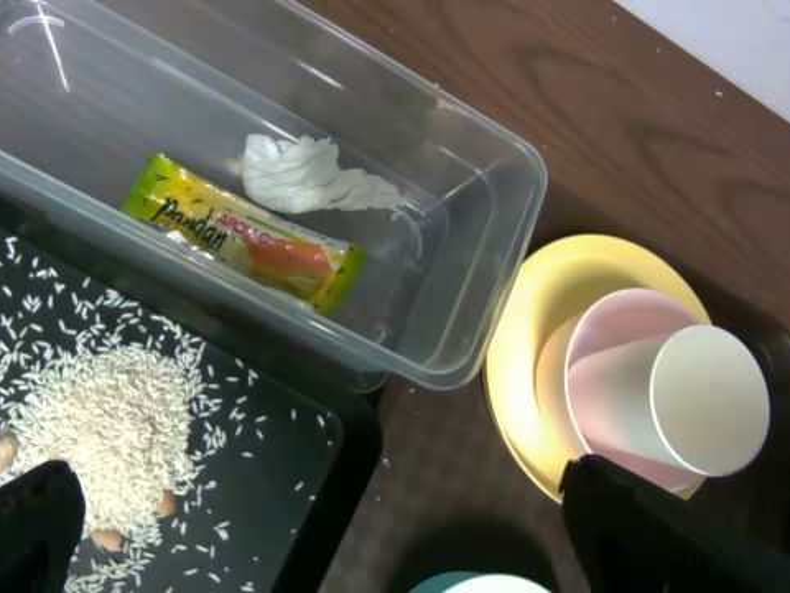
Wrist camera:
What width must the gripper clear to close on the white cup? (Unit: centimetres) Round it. about 7 centimetres
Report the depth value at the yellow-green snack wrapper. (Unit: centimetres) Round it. about 31 centimetres
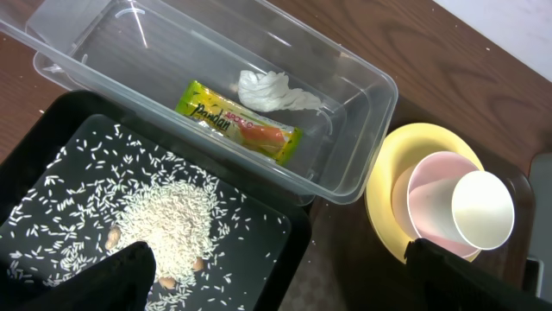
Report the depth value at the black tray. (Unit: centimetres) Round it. about 27 centimetres
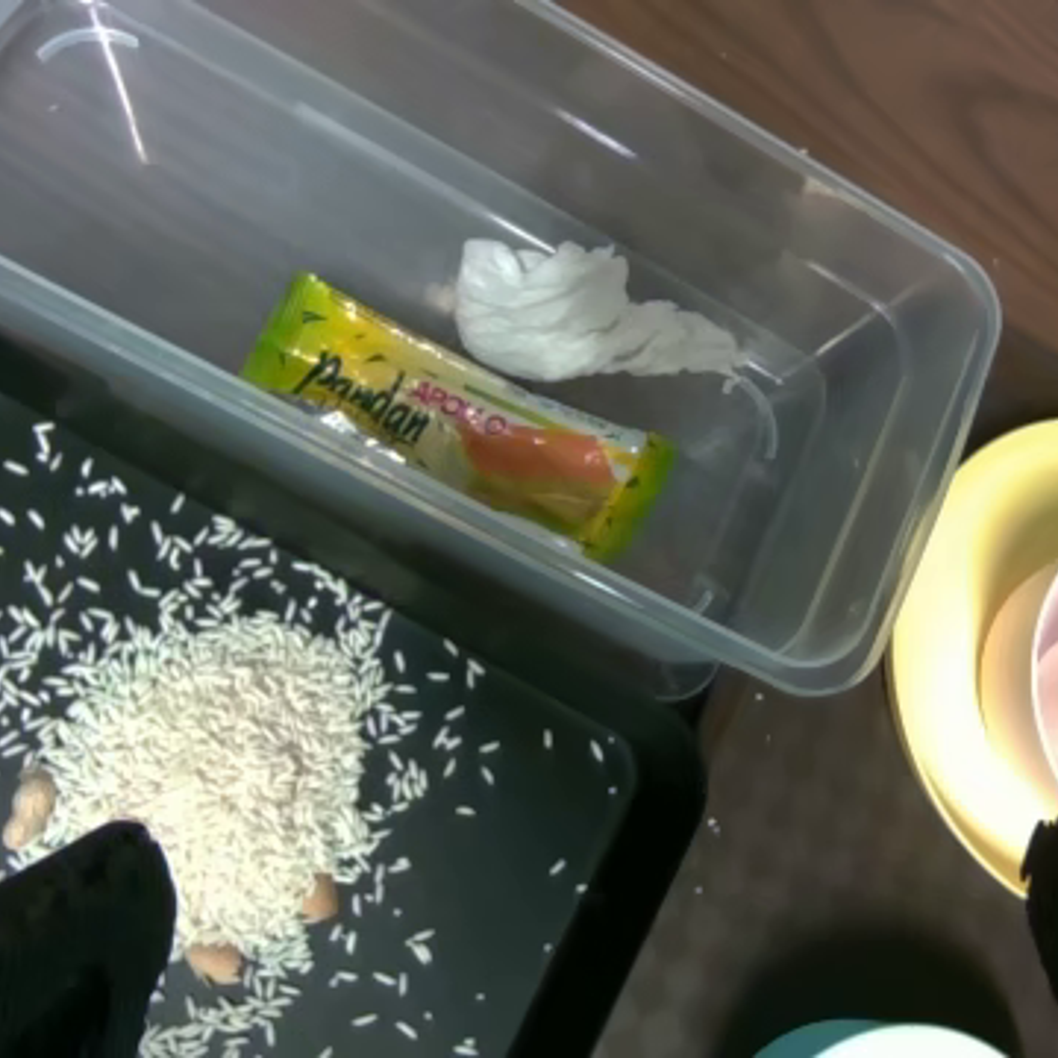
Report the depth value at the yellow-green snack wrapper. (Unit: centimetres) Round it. about 31 centimetres
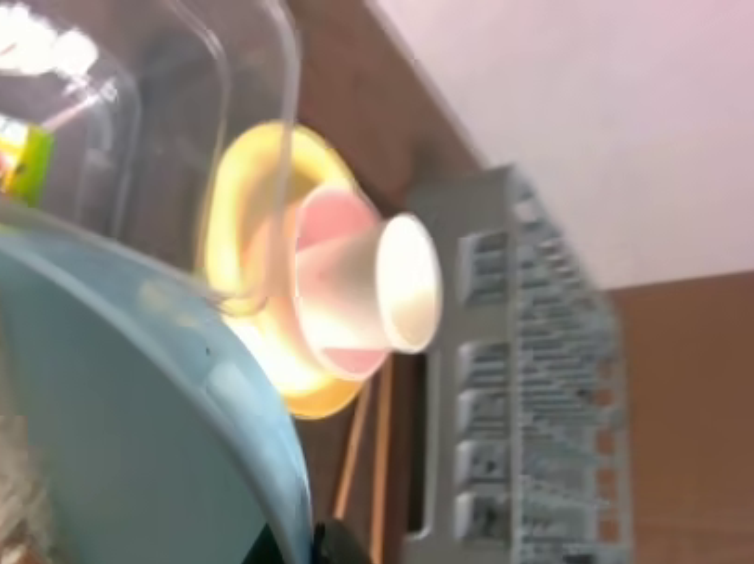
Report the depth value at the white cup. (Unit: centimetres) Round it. about 31 centimetres
